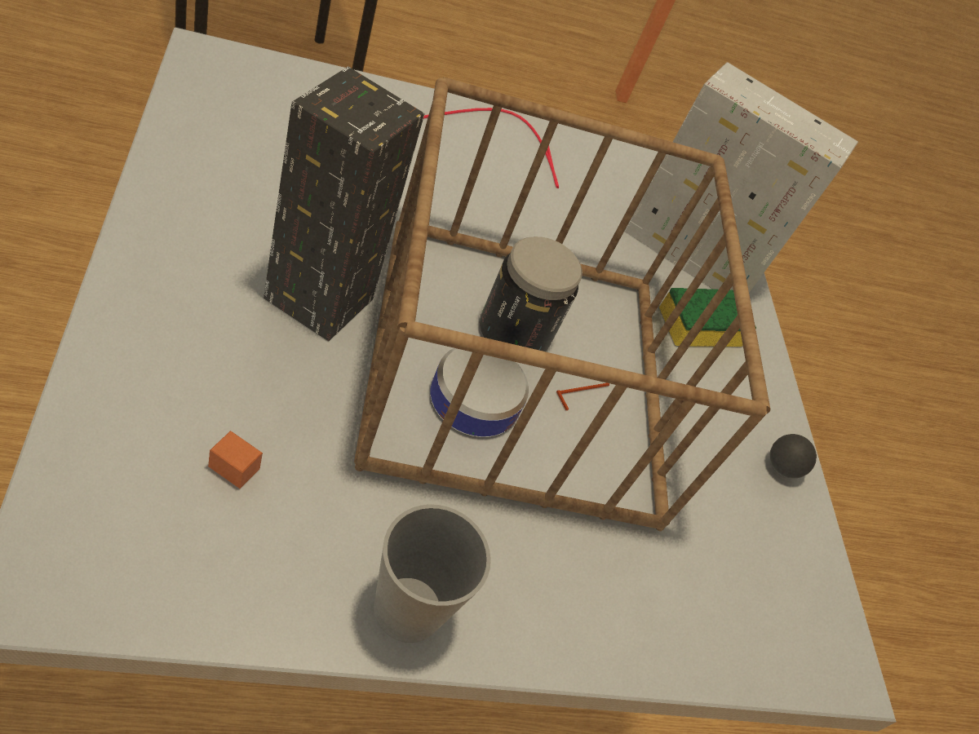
<question>Q: distance between the can @ (x=485, y=395) and the cup @ (x=429, y=569)?
Options: 10.2 centimeters | 17.1 centimeters</question>
<answer>17.1 centimeters</answer>
<question>Do you think the cup @ (x=429, y=569) or the hex key @ (x=578, y=389) is closer to the camera?
Options: the cup | the hex key</question>
<answer>the cup</answer>
<question>What distance separates the box @ (x=760, y=170) from the camera?
Options: 92.0 centimeters | 153.6 centimeters</question>
<answer>92.0 centimeters</answer>
<question>Please estimate how far the box @ (x=760, y=170) lies from the hex key @ (x=578, y=389).
Options: 17.2 centimeters | 50.1 centimeters | 29.4 centimeters | 85.6 centimeters</question>
<answer>29.4 centimeters</answer>
<question>Kindly provide the distance between the surface at (x=520, y=327) and the surface at (x=307, y=263).
Options: 13.2 centimeters | 20.3 centimeters</question>
<answer>20.3 centimeters</answer>
